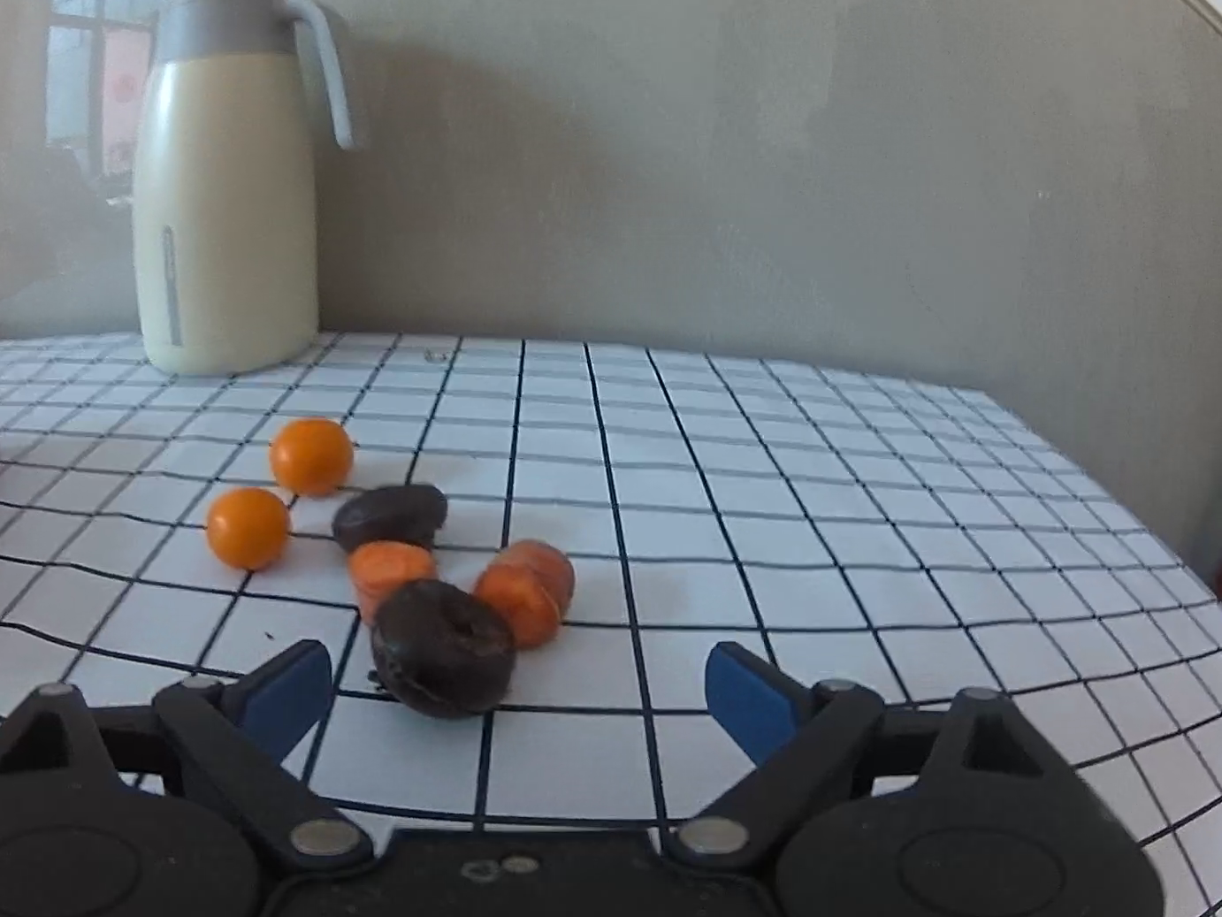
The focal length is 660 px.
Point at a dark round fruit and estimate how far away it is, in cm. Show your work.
Position in the image: (441, 648)
Edges: (375, 618), (507, 684)
Apparent span = sqrt((507 - 375)^2 + (684 - 618)^2) = 148 px
Physical span: about 4.1 cm
Distance = focal length * physical span / apparent span = 660 * 4.1 / 148 = 18.3 cm
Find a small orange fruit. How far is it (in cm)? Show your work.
Position in the image: (314, 453)
Edges: (311, 418), (311, 495)
Apparent span = 495 - 418 = 77 px
Physical span: about 3.4 cm
Distance = focal length * physical span / apparent span = 660 * 3.4 / 77 = 29.1 cm
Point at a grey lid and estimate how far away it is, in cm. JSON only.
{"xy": [230, 18], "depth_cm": 30.4}
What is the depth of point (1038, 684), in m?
0.192
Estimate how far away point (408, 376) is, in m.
0.425
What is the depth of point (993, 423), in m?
0.440
